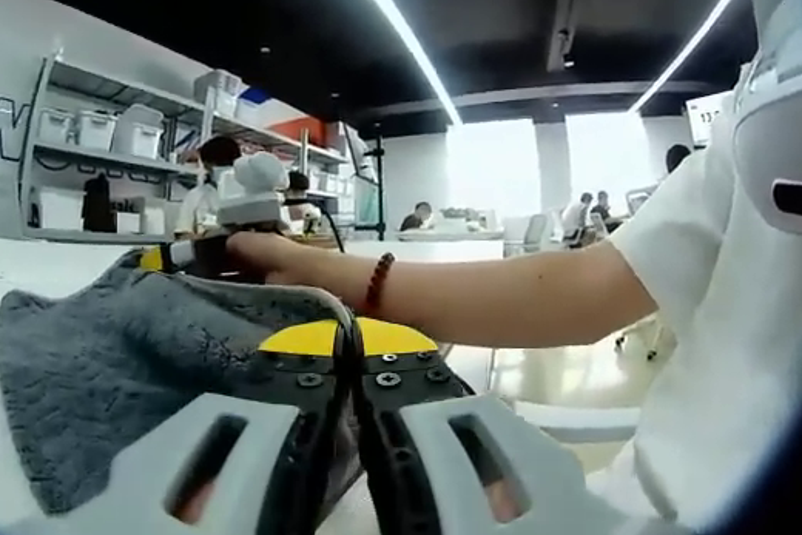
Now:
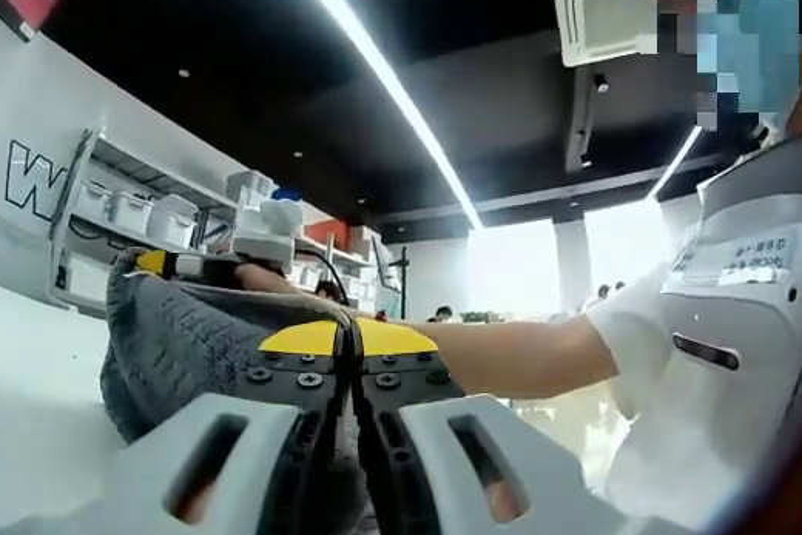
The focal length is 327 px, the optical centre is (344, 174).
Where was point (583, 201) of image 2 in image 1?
[565, 103]
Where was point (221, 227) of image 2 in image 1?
[190, 133]
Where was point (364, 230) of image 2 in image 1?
[340, 126]
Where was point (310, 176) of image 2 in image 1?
[280, 73]
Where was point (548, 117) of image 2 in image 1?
[530, 14]
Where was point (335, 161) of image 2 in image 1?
[305, 55]
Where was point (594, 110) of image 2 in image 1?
[579, 9]
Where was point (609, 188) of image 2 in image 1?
[592, 94]
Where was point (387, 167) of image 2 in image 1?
[360, 59]
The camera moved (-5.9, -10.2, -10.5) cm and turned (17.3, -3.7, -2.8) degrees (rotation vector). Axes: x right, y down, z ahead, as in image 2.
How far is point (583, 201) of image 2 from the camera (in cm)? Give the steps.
Same point in image 1: (565, 103)
Lens distortion: too large to triangulate
Estimated depth ~ 471.8 cm
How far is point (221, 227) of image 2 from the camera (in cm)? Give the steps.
Same point in image 1: (190, 133)
Lens distortion: too large to triangulate
Estimated depth ~ 334.4 cm
